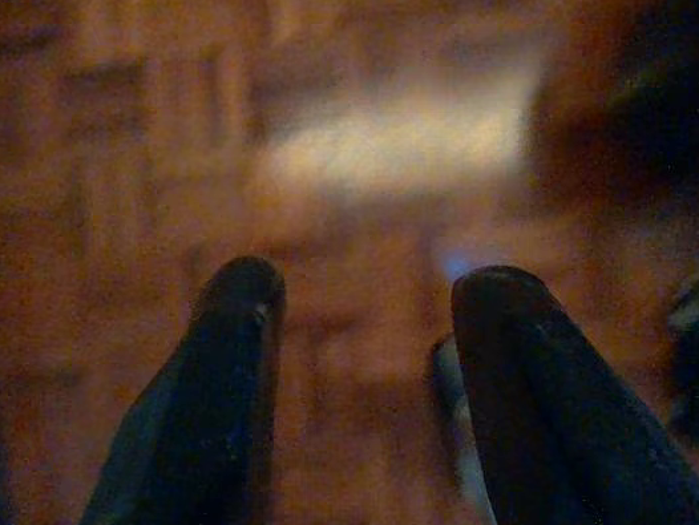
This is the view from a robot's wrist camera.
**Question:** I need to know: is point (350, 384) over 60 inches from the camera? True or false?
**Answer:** False.

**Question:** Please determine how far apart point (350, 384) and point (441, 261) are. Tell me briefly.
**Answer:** 7.5 inches or so.

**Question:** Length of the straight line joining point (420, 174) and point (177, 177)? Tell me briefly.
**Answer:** 12.0 inches

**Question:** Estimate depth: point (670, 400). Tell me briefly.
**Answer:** Around 25.3 inches.

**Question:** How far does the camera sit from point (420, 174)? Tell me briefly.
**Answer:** Close to 25.6 inches.

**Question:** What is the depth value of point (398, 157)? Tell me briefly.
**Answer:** 25.7 inches, roughly.

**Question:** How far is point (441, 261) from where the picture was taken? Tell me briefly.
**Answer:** Around 25.7 inches.

